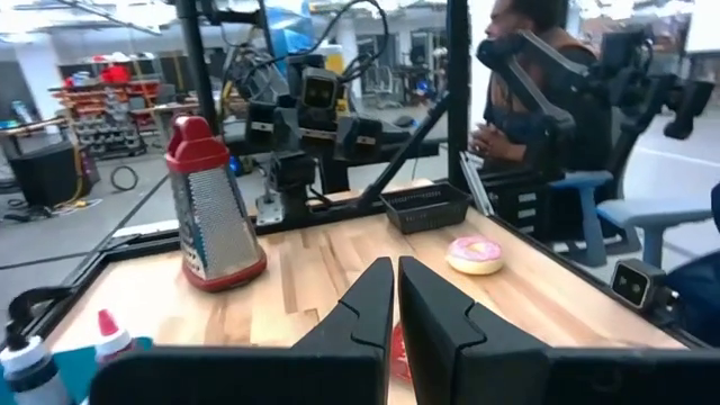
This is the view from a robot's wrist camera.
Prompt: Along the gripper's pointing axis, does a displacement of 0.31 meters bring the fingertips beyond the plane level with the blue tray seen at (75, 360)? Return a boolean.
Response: true

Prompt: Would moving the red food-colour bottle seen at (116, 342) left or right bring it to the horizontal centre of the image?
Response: right

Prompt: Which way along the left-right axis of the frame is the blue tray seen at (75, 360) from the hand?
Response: left

